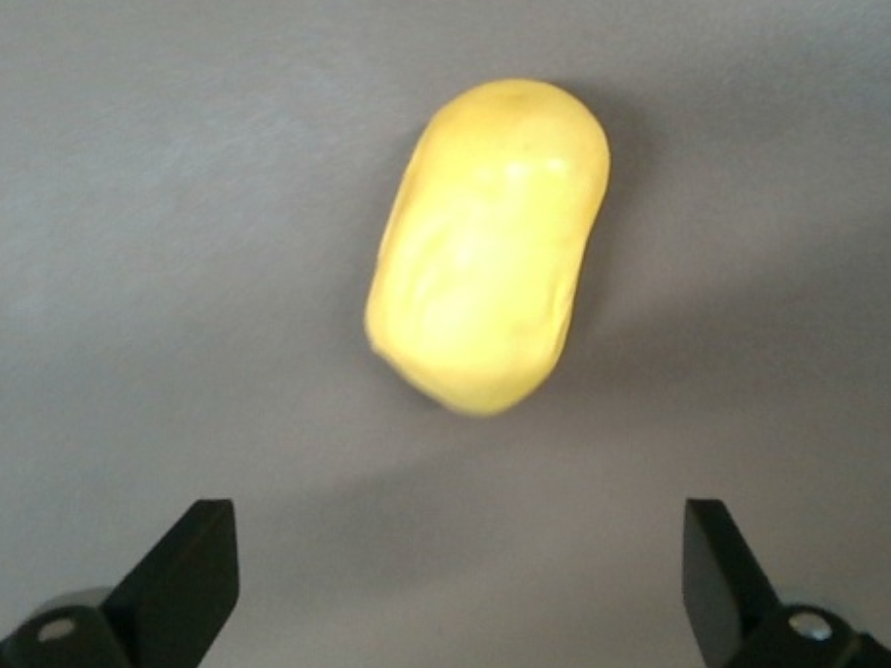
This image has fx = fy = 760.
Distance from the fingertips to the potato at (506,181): 9.3 cm.
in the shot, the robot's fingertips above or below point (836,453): Below.
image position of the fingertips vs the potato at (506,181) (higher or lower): Lower.
